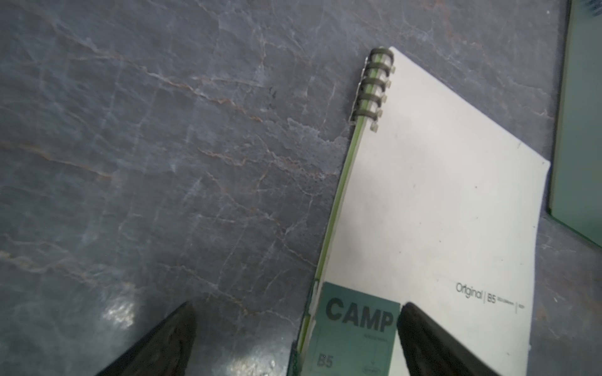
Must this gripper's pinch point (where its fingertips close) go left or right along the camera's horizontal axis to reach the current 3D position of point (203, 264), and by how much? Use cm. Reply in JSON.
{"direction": "left", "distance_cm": 4.6}

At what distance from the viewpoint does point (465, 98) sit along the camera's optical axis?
0.169 meters

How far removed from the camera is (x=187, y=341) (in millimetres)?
87

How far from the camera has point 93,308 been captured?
87mm

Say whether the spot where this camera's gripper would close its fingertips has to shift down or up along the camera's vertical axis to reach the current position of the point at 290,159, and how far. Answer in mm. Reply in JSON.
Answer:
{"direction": "up", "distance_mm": 67}

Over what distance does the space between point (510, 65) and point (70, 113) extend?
317mm

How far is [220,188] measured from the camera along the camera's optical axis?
4.18 inches

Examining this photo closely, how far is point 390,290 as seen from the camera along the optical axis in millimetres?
134

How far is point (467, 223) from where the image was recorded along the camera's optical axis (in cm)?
16.0

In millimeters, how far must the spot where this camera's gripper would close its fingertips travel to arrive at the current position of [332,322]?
35

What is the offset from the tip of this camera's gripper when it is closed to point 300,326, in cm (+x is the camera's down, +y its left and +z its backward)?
(1.9, -0.1, -1.9)

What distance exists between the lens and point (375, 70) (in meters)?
0.131

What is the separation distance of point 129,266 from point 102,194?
0.031m

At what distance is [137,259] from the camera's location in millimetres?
93

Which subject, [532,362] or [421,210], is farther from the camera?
[532,362]

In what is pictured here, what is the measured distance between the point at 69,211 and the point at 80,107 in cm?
4.1

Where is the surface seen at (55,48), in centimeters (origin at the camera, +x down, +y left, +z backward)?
(-5.6, 10.3, -8.9)

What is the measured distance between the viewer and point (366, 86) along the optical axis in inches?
5.15

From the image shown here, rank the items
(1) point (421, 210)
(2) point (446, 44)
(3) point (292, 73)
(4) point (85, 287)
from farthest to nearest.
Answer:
(2) point (446, 44)
(1) point (421, 210)
(3) point (292, 73)
(4) point (85, 287)

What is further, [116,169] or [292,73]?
[292,73]

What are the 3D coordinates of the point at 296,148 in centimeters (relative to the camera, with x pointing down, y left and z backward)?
(-2.2, 0.2, -12.0)

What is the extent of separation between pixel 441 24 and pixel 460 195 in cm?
12.7

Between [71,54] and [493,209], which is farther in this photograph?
[493,209]

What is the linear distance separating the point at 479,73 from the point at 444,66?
1.65 inches

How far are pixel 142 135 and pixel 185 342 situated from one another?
86 millimetres

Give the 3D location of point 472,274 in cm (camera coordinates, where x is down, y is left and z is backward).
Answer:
(6.0, -13.0, -15.8)

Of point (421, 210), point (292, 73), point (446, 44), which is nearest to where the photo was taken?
point (292, 73)
